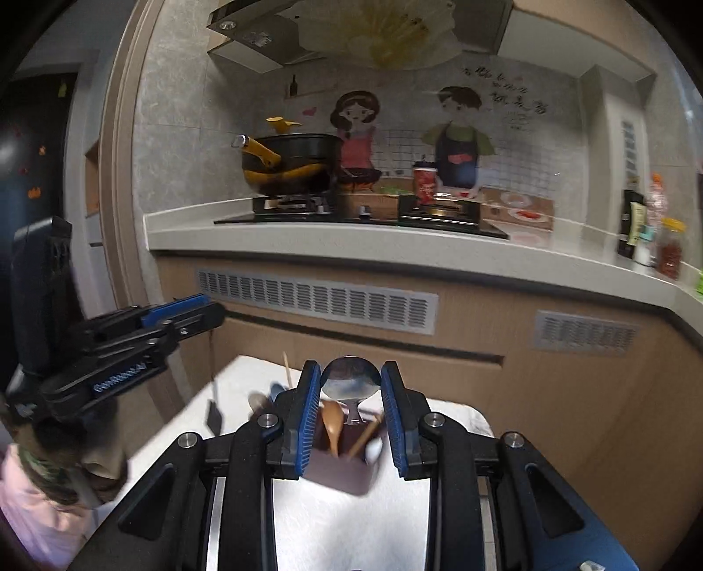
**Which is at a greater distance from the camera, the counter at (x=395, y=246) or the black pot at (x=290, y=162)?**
The black pot.

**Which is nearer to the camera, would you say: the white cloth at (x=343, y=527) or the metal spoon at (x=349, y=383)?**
The metal spoon.

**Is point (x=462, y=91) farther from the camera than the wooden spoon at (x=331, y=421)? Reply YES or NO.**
YES.

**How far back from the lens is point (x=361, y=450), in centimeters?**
Roughly 33.9 centimeters.

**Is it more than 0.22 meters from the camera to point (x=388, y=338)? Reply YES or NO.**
YES.

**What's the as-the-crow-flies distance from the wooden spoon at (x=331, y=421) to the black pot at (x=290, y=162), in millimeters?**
Roughly 597 millimeters.

